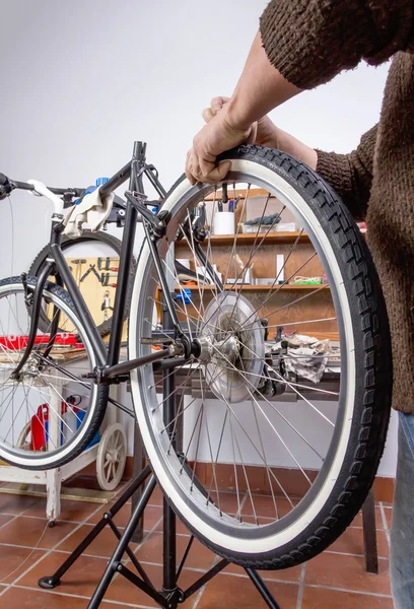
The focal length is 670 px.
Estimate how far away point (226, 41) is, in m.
2.673
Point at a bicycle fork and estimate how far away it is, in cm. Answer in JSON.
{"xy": [37, 301], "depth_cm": 196.8}
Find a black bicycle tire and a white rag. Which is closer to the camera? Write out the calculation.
Black bicycle tire: pixel (365, 364), depth: about 105.9 cm
White rag: pixel (88, 213), depth: about 171.6 cm
Depths: 105.9 < 171.6
Closer: black bicycle tire
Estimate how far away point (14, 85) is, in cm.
294.5
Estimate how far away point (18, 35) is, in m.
2.947
